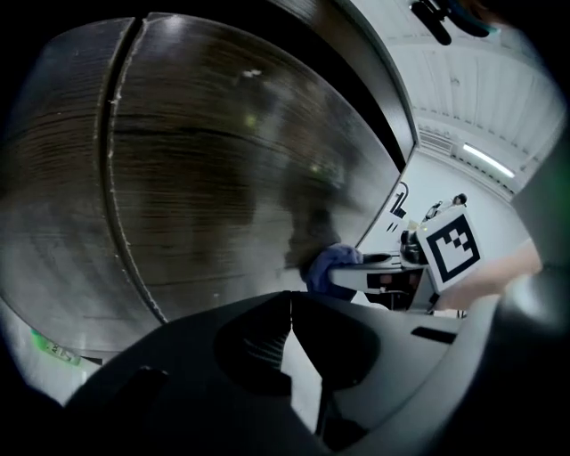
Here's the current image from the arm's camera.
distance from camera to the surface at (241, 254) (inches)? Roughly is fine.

5

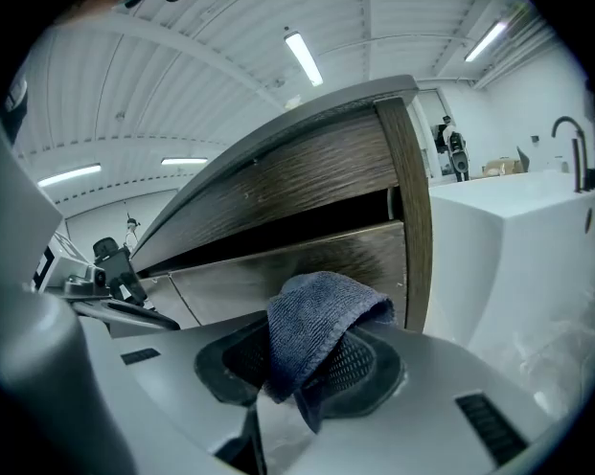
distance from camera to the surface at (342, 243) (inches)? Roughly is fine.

4

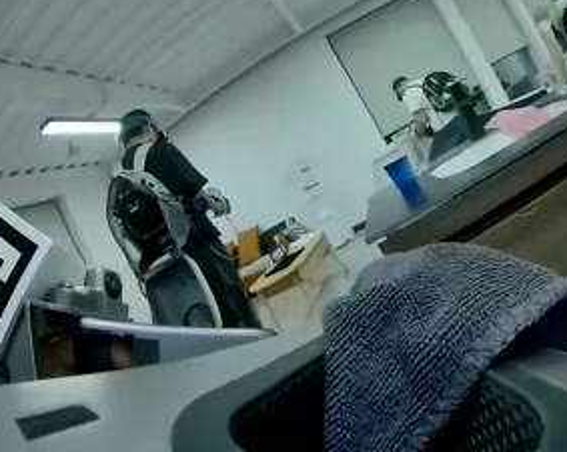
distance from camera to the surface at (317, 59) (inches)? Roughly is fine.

143

